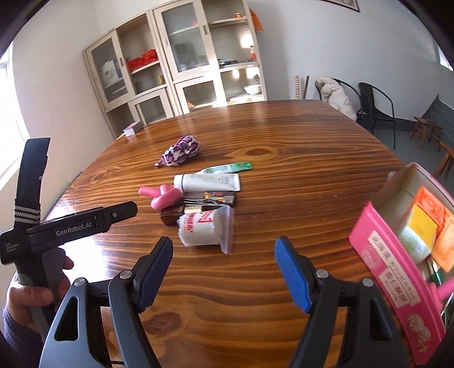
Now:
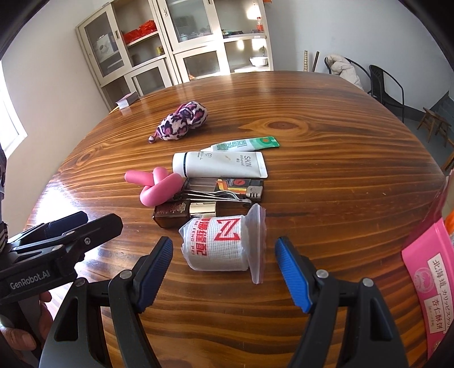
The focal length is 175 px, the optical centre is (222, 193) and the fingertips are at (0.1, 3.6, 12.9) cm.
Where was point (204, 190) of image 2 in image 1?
[194, 199]
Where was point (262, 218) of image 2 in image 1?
[230, 214]
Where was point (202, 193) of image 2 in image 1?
[193, 201]
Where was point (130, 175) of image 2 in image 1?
[143, 190]
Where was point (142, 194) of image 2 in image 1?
[152, 201]
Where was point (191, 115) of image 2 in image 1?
[187, 147]
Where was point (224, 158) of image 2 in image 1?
[209, 178]
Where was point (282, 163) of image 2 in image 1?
[252, 180]
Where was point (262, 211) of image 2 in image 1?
[231, 210]
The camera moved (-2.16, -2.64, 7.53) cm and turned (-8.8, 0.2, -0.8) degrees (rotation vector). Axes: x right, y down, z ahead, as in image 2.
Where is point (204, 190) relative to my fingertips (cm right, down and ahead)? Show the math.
Same point in image 1: (194, 199)
Lens distortion: small
With the camera's turn undone = (194, 199) rotated by (8.8, -0.2, 0.8) degrees = (193, 172)
Disparity in y = 172 - 190 = -18 px
Pixels from centre = 172 - 193 = -21 px
Depth = (focal length * move down - pixels from centre * move ahead) / disparity = (175 * (-2.64) - (-21) * 7.53) / (-18) = (-462 - (-158.13)) / (-18) = -303.87 / (-18) = 16.9 cm
Right of the camera = (x - centre x) * depth / focal length = (204 - 222) * 16.9 / 175 = -1.7 cm
Down from the camera = (y - centre y) * depth / focal length = (190 - 193) * 16.9 / 175 = -0.3 cm
From the fingertips = (right, down, depth) - fingertips = (-1.7, -0.3, 16.9) - (0.1, 3.6, 12.9) = (-1.8, -3.9, 4.0) cm
Between the fingers? no
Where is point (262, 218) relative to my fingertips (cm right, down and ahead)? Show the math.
Same point in image 1: (230, 214)
Lens distortion: small
With the camera's turn undone = (230, 214) rotated by (8.8, -0.2, 0.8) degrees = (229, 187)
Disparity in x = 229 - 262 = -33 px
Pixels from centre = 229 - 222 = 7 px
Depth = (focal length * move right - pixels from centre * move ahead) / disparity = (175 * (-2.16) - 7 * 7.53) / (-33) = (-378 - 52.71) / (-33) = -430.71 / (-33) = 13.1 cm
Right of the camera = (x - centre x) * depth / focal length = (262 - 222) * 13.1 / 175 = 3.0 cm
Down from the camera = (y - centre y) * depth / focal length = (218 - 193) * 13.1 / 175 = 1.9 cm
From the fingertips = (right, down, depth) - fingertips = (3.0, 1.9, 13.1) - (0.1, 3.6, 12.9) = (2.9, -1.7, 0.2) cm
Between the fingers? maybe
